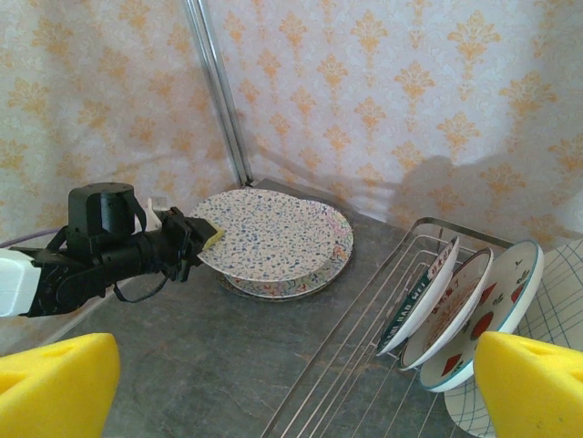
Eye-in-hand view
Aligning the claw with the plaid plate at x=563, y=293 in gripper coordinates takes 11.1 in right and 6.4 in down.
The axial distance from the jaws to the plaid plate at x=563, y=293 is 9.0 in.
